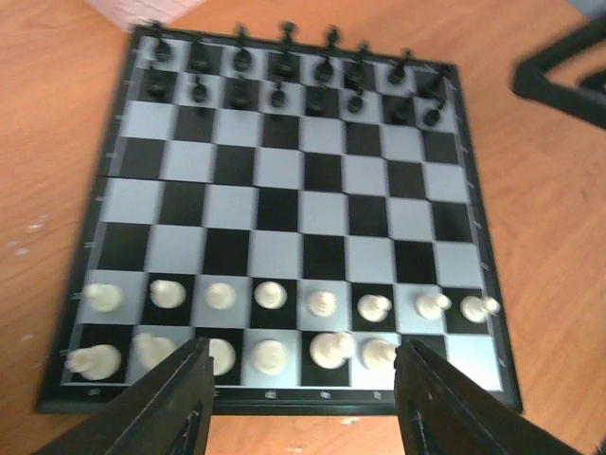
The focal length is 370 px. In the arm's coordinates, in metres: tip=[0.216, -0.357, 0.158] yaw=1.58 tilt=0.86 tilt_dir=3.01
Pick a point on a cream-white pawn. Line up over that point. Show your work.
Cream-white pawn: at (98, 362)
Spot straight below the gripper: (269, 379)
Error right in the image: about -0.091 m
Error up in the image: about 0.007 m
Image right, in the arm's axes = (cos(yaw), sin(yaw)) = (cos(1.58), sin(1.58)) = (-0.009, 1.000)
Image up, in the arm's axes = (-sin(yaw), cos(yaw)) = (-1.000, -0.009)
Move = error right * image right + error up * image up = -0.091 * (-0.009, 1.000) + 0.007 * (-1.000, -0.009) = (-0.006, -0.091) m
New position = tip + move = (0.216, -0.357) + (-0.006, -0.091) = (0.210, -0.448) m
Length of the move = sqrt((-0.006)^2 + (-0.091)^2) = 0.091 m
Lined up already (within 0.02 m)? 0.091 >= 0.02, so no
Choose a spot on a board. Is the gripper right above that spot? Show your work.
Board: at (347, 204)
Spot straight below the gripper: (269, 379)
Error right in the image: about 0.051 m
Error up in the image: about 0.115 m
Image right, in the arm's axes = (cos(yaw), sin(yaw)) = (cos(1.58), sin(1.58)) = (-0.009, 1.000)
Image up, in the arm's axes = (-sin(yaw), cos(yaw)) = (-1.000, -0.009)
Move = error right * image right + error up * image up = 0.051 * (-0.009, 1.000) + 0.115 * (-1.000, -0.009) = (-0.115, 0.050) m
New position = tip + move = (0.216, -0.357) + (-0.115, 0.050) = (0.101, -0.307) m
Length of the move = sqrt((-0.115)^2 + 0.050^2) = 0.125 m
Lined up (within 0.02 m)? 0.125 >= 0.02, so no
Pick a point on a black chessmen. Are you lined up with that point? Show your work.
Black chessmen: at (242, 59)
Spot straight below the gripper: (269, 379)
Error right in the image: about -0.029 m
Error up in the image: about 0.232 m
Image right, in the arm's axes = (cos(yaw), sin(yaw)) = (cos(1.58), sin(1.58)) = (-0.009, 1.000)
Image up, in the arm's axes = (-sin(yaw), cos(yaw)) = (-1.000, -0.009)
Move = error right * image right + error up * image up = -0.029 * (-0.009, 1.000) + 0.232 * (-1.000, -0.009) = (-0.232, -0.031) m
New position = tip + move = (0.216, -0.357) + (-0.232, -0.031) = (-0.016, -0.388) m
Length of the move = sqrt((-0.232)^2 + (-0.031)^2) = 0.234 m
Lined up (within 0.02 m)? 0.234 >= 0.02, so no
